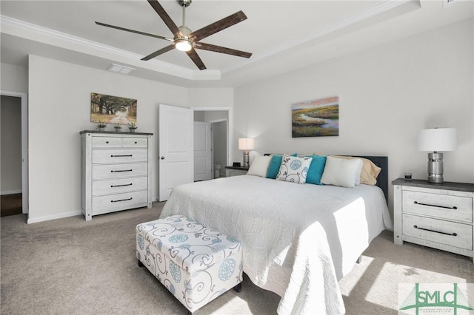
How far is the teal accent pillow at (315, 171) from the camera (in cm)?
284.2
